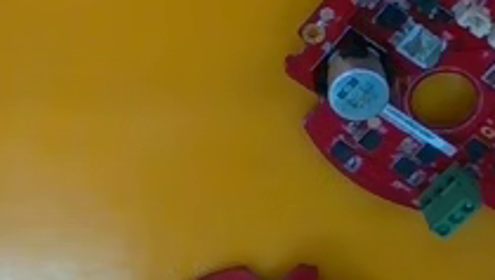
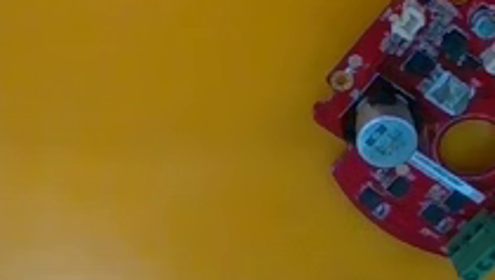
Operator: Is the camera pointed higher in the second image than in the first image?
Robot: yes
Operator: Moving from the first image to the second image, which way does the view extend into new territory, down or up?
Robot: up
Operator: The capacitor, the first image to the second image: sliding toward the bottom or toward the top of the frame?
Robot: toward the bottom
